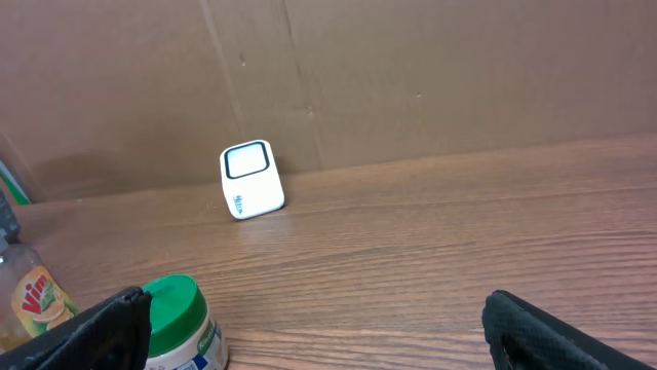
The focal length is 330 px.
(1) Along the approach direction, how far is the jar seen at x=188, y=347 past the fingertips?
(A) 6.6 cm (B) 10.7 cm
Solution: (B) 10.7 cm
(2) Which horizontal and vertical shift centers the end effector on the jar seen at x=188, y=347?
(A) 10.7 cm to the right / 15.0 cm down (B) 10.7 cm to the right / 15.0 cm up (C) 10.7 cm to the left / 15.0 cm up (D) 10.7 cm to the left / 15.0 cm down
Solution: (D) 10.7 cm to the left / 15.0 cm down
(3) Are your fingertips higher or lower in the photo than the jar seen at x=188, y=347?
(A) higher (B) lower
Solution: (A) higher
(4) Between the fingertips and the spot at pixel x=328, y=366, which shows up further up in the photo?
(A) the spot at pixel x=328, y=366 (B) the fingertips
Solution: (B) the fingertips
